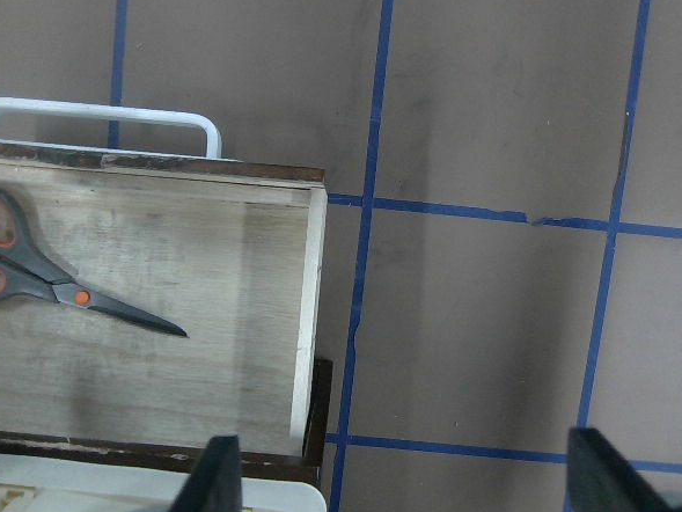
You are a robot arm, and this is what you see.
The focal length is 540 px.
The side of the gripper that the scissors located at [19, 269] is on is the left.
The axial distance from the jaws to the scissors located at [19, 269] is 24.1 cm.
